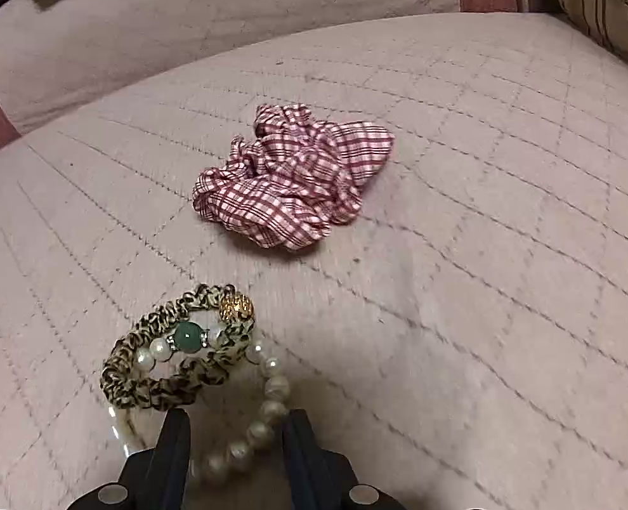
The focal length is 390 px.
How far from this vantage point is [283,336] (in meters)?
0.14

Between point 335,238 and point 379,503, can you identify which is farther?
point 335,238

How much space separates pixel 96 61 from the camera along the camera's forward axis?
393 mm

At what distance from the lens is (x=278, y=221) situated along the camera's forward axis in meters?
0.15

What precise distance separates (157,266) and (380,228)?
10.6 centimetres

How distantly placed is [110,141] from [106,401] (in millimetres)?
233

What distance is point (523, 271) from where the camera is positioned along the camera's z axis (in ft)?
0.46

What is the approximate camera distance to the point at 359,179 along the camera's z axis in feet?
0.54

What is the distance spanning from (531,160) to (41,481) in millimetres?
278

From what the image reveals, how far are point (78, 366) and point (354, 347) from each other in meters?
0.12

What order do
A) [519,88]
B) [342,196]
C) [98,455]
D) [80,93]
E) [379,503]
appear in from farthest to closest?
[80,93], [519,88], [342,196], [98,455], [379,503]

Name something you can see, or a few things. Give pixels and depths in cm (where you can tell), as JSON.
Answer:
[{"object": "white pearl bracelet", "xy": [262, 420]}, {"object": "leopard-print hair tie", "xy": [170, 361]}, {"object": "red checked scrunchie", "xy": [292, 186], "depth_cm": 15.7}]

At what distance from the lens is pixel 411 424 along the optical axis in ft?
0.37

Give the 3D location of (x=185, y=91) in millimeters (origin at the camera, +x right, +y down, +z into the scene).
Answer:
(-106, -150, 315)

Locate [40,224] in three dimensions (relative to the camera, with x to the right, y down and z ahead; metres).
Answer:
(-0.191, -0.029, 0.229)

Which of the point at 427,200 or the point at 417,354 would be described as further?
the point at 427,200

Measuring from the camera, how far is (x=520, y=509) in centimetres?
8.6

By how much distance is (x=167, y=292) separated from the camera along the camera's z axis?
0.17 metres
